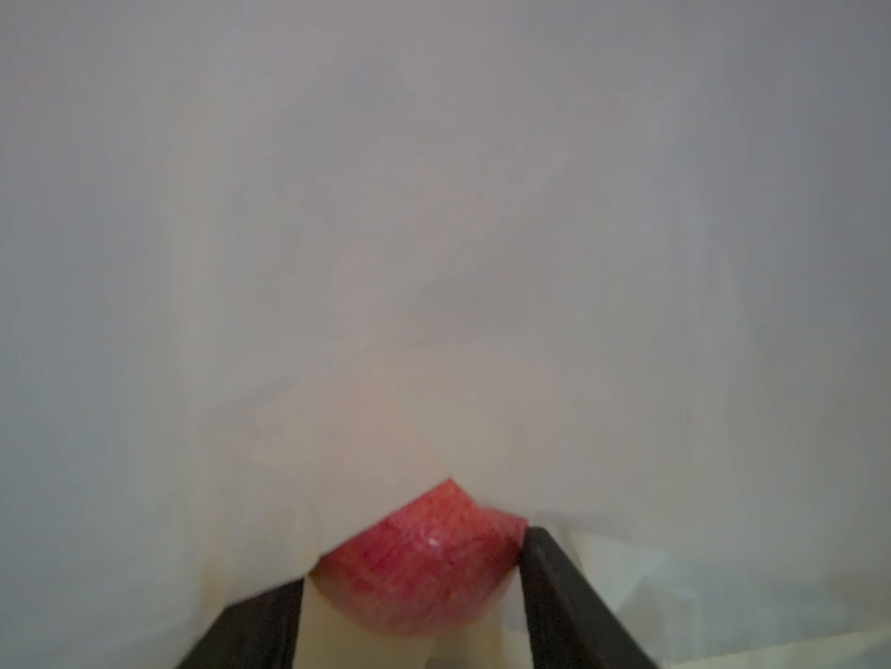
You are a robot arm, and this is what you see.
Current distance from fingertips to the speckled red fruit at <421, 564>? 0.4in
